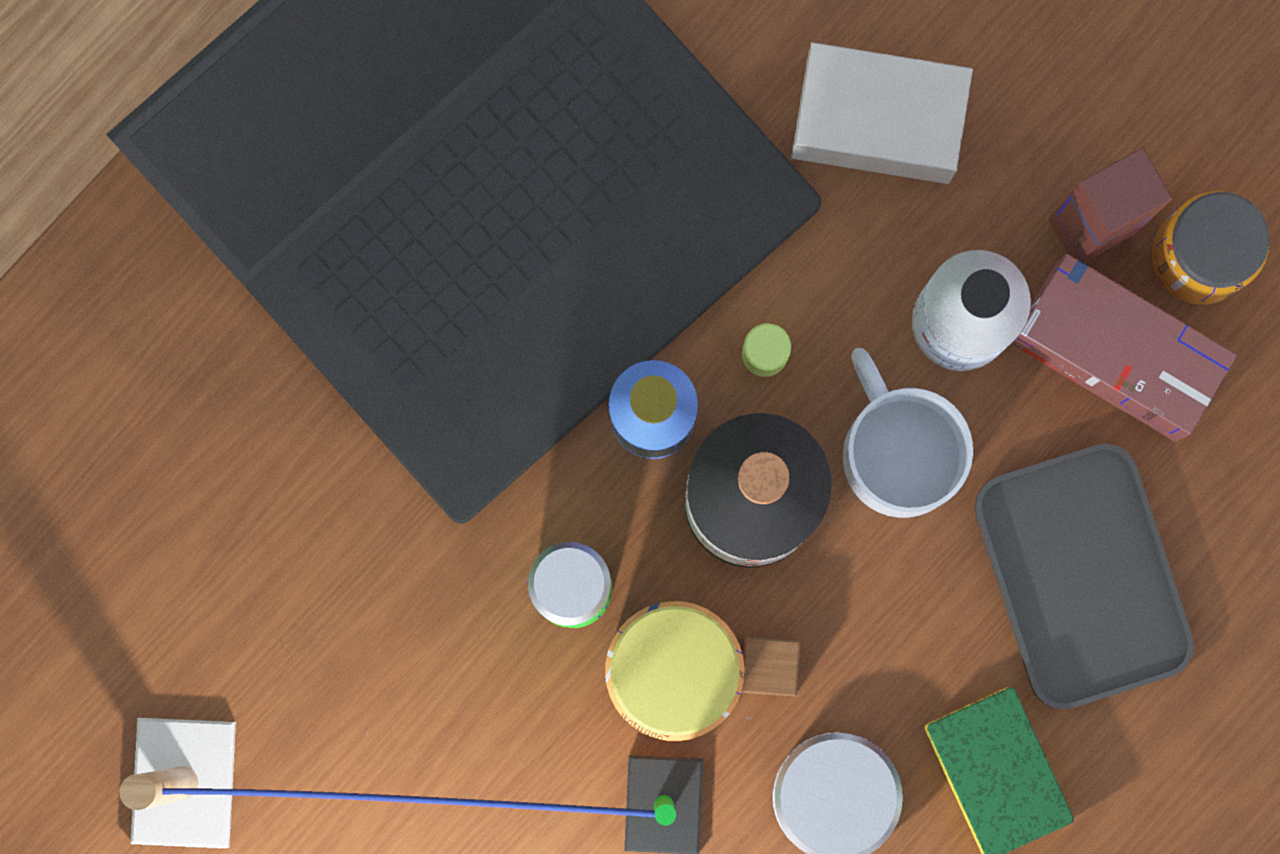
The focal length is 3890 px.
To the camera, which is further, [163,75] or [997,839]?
[163,75]

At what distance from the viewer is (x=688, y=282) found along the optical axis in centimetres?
261.9

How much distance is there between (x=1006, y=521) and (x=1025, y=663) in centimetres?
9.7

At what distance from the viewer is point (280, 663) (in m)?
2.615

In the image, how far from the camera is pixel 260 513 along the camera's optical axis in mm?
2621

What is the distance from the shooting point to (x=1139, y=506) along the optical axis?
8.588 feet

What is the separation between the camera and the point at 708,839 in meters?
2.606

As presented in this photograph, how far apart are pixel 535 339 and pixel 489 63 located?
18.9cm

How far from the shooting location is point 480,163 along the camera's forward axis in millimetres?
2624

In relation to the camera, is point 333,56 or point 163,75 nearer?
point 333,56

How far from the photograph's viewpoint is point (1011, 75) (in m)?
2.640

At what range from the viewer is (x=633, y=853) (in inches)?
102.59

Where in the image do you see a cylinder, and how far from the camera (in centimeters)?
(766,350), 257.2 centimeters

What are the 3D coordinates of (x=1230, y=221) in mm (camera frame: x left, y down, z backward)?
(-384, -134, -2532)

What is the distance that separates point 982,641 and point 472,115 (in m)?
0.494

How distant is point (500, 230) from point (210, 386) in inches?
8.76

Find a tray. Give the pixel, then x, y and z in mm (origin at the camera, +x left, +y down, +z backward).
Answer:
(1084, 576), at (-299, 100, -2615)

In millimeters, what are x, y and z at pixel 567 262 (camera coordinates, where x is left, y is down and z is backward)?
(49, -111, -2620)
